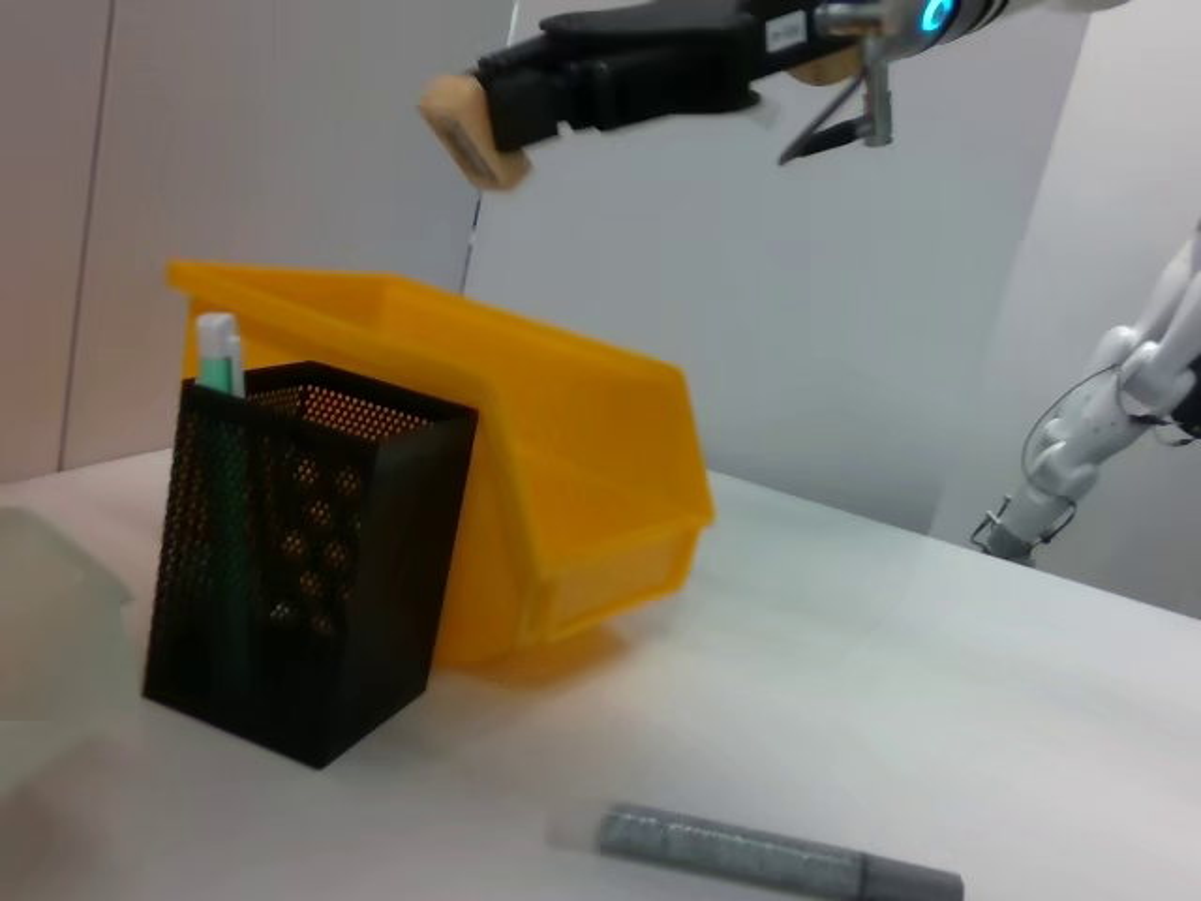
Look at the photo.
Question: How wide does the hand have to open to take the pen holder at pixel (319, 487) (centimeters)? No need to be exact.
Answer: 10 centimeters.

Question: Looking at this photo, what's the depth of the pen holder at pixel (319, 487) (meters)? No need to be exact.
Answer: 0.34 meters.

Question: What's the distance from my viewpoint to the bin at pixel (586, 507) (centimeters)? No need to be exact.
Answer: 53 centimeters.

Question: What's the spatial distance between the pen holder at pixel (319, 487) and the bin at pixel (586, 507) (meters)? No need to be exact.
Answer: 0.20 meters.

